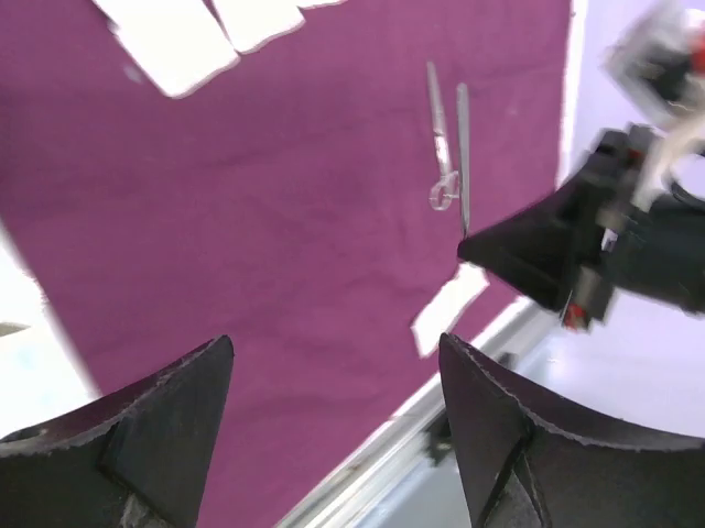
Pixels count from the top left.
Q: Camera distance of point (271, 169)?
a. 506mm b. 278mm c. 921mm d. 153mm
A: b
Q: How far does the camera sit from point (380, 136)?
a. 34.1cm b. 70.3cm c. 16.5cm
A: a
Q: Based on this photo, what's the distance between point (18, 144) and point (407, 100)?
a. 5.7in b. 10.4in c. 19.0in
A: b
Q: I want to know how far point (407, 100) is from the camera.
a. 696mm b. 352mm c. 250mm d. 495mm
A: b
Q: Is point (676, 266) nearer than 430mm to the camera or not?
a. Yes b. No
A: a
